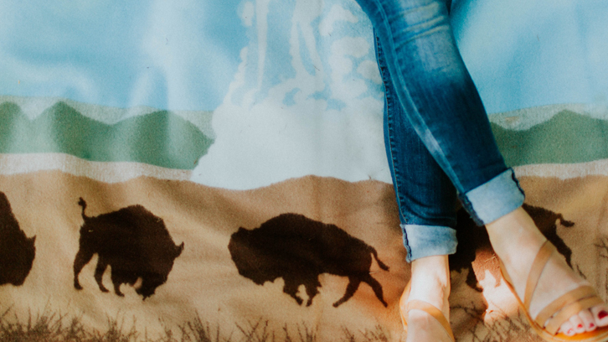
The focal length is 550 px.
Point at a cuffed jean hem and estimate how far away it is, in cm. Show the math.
Position in the image: (496, 197)
Opposite edges: (472, 210), (518, 184)
Size in the image = √((518 - 472)² + (210 - 184)²) = 53 px
Real size ≈ 8.0 cm
Depth = focal length · real size / size in the image = 550 · 8.0 / 53 = 83.0 cm
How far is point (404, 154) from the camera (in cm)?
94.3
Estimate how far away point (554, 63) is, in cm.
109.1
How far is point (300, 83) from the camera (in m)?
1.116
